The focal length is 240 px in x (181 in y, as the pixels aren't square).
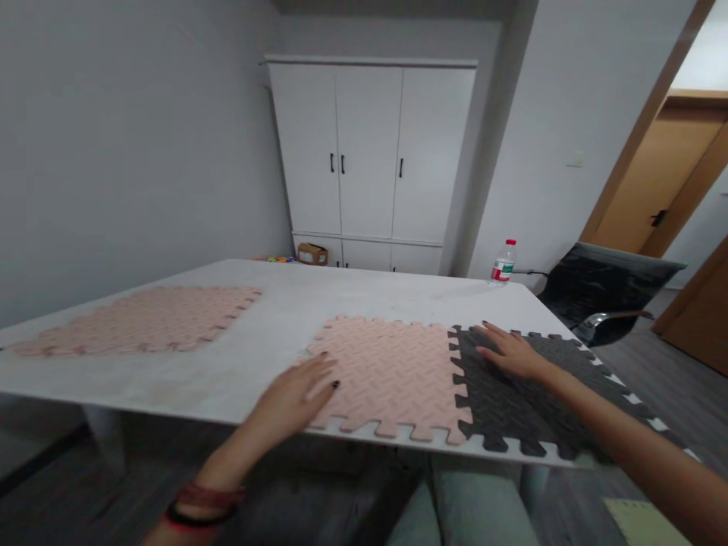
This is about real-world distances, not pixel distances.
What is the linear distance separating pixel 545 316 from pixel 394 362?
46.9 centimetres

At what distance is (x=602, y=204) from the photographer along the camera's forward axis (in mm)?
1156

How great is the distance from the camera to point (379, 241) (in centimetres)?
173.5

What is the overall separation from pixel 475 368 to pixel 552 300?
1200mm

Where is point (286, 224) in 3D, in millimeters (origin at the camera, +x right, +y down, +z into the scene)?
(-569, -490, 1929)

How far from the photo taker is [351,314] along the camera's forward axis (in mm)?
634

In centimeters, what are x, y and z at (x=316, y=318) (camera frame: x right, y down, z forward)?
(-11.2, 14.6, 61.4)

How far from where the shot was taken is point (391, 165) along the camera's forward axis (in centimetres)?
141.6

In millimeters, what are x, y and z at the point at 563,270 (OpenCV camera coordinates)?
(1131, -20, 1162)

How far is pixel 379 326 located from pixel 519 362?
1.007 ft

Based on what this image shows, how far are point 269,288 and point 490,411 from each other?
707 mm

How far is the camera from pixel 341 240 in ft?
5.883

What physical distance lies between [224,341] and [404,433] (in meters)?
0.415

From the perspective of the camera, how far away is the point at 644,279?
0.817 meters

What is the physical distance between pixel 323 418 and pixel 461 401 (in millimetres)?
204

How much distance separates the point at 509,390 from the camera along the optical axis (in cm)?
36.3

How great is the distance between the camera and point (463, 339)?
0.502 metres

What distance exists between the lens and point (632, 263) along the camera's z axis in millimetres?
858
